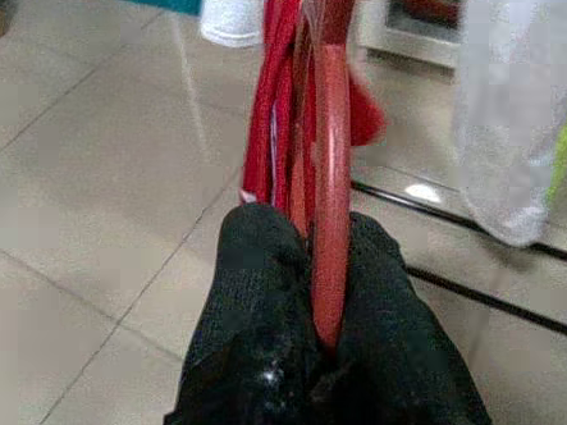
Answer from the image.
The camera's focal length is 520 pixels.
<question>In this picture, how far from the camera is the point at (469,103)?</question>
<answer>roughly 64.3 centimeters</answer>
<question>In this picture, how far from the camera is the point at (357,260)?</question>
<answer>roughly 7.4 centimeters</answer>
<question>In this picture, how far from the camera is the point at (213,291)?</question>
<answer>roughly 7.0 centimeters</answer>
